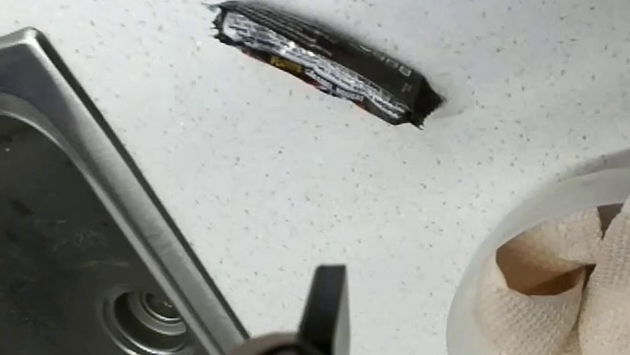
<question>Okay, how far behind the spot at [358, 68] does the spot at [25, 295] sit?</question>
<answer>The spot at [25, 295] sits 37.6 centimetres further back.</answer>
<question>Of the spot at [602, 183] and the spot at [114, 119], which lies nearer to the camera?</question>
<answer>Looks like the spot at [602, 183].</answer>
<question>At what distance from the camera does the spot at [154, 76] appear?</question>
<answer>Looks like 45.0 centimetres.</answer>
